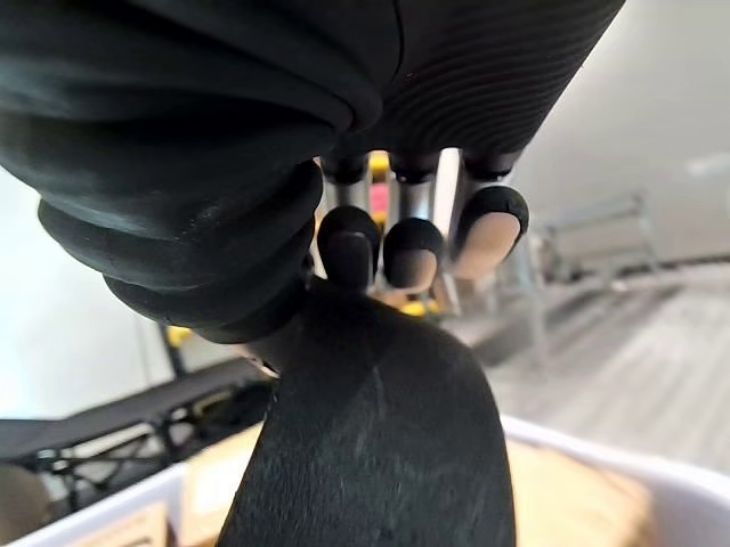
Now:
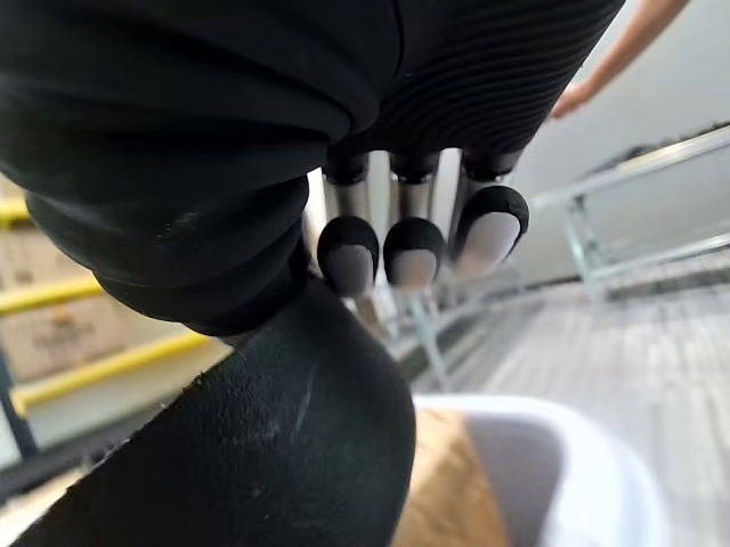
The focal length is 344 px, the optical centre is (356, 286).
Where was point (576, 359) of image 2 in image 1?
[719, 358]
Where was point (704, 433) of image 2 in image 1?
out of view
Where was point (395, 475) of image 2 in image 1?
on the gripper
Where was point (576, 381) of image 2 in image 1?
[715, 384]
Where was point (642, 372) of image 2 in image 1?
out of view
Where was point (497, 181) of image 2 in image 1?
on the gripper
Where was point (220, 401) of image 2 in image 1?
on the gripper
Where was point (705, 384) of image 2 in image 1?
out of view
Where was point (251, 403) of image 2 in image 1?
on the gripper
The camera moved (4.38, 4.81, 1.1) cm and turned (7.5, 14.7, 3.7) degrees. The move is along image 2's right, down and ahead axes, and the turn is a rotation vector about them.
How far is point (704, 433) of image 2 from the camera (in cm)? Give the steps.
Same point in image 1: out of view, so can't triangulate
Depth ≈ 73.6 cm
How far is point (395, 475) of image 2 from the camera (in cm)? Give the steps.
Same point in image 1: it moves with the camera, so can't triangulate
Depth ≈ 7.7 cm
